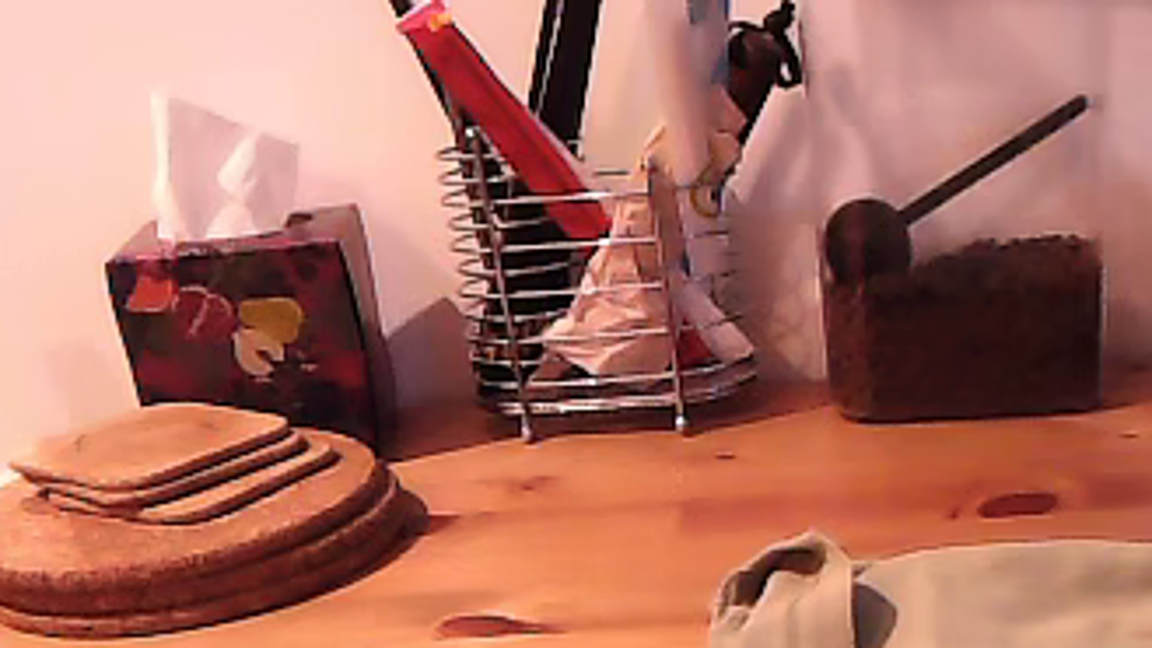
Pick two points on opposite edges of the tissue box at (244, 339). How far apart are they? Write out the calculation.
Physical span ≈ 12.2 cm
Opposite edges: (128, 351), (375, 327)
Span in the image = √((375 − 128)² + (351 − 327)²) = 248 px
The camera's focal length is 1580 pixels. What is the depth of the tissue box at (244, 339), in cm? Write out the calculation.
Distance = focal length × physical span / span in the image = 1580 × 12.2 / 248 = 77.7 cm
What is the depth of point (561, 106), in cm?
80.1
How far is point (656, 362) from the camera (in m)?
0.845
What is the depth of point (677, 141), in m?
0.795
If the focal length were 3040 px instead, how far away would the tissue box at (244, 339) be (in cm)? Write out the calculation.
Distance = focal length × physical span / span in the image = 3040 × 12.2 / 248 = 149.5 cm
